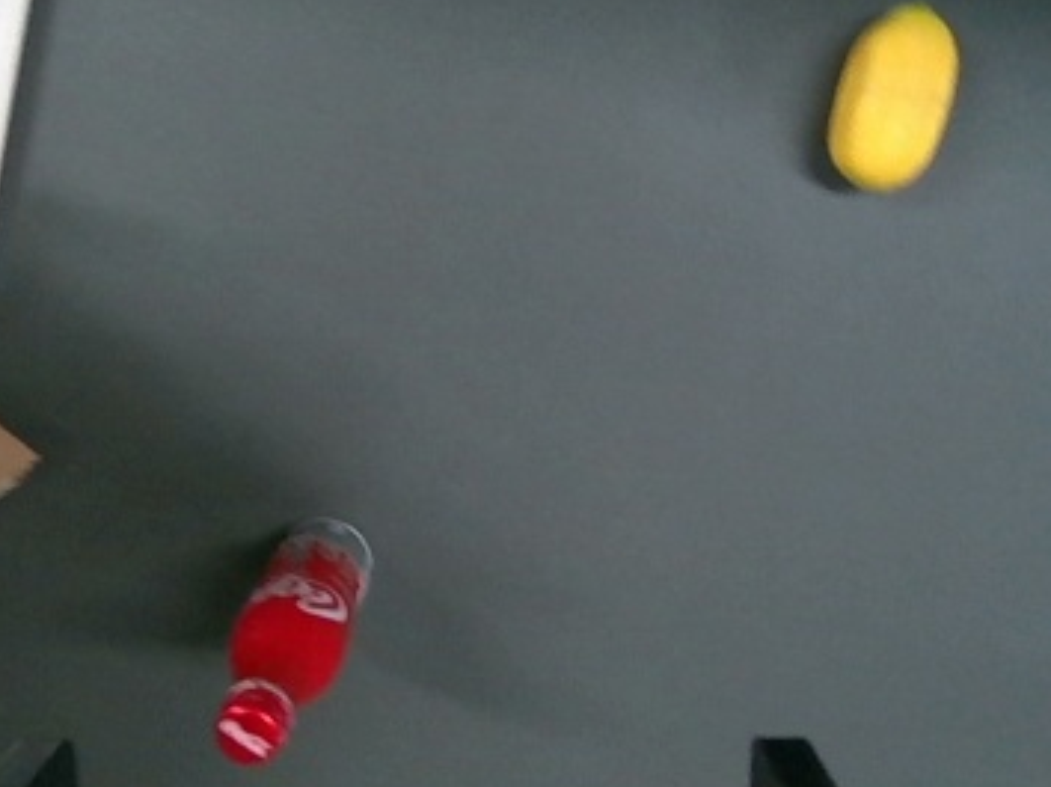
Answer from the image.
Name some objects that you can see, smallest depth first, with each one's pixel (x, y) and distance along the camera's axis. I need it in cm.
red soda bottle: [292, 639], 50.8 cm
yellow mango: [895, 93], 53.6 cm

